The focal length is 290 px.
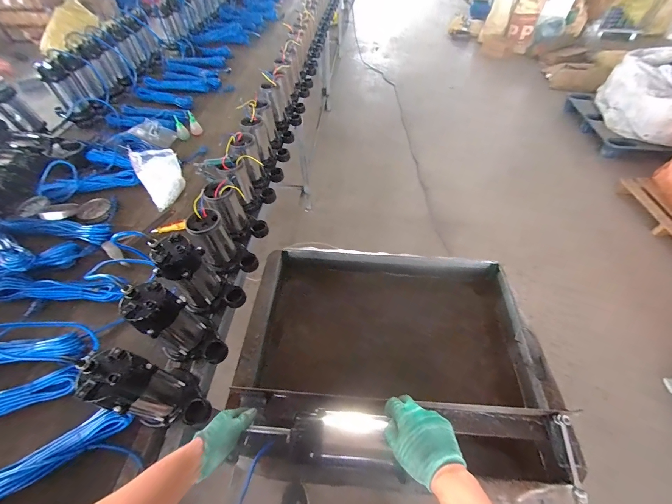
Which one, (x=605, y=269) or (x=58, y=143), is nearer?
(x=58, y=143)

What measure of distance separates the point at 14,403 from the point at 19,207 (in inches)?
31.24

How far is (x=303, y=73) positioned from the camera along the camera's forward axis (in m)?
1.687

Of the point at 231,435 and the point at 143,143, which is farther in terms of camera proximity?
the point at 143,143

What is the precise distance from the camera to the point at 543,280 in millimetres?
2146

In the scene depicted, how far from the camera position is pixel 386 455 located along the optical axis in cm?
53.8

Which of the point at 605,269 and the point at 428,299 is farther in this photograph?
the point at 605,269

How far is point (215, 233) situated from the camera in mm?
791

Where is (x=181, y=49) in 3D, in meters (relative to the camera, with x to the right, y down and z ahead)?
(-1.021, -1.339, 1.898)

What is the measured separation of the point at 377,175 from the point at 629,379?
1991mm

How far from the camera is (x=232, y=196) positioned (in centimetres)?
88.1

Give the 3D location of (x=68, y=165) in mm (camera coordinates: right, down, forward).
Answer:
(-1013, -328, 1086)

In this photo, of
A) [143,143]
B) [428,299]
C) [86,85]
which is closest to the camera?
[428,299]

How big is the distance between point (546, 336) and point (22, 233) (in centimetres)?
243.7

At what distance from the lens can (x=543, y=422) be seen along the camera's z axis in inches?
24.71

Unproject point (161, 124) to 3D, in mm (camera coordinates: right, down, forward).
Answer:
(-851, -624, 1400)

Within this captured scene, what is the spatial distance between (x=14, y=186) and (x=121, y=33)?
1062 millimetres

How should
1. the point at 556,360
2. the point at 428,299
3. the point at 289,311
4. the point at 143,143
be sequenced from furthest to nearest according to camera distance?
the point at 556,360 > the point at 143,143 > the point at 428,299 > the point at 289,311

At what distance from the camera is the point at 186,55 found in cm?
189.9

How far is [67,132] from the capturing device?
1.488 metres

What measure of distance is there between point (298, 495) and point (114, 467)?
692 mm

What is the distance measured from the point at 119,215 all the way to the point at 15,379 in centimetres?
55.7

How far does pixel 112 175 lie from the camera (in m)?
1.176
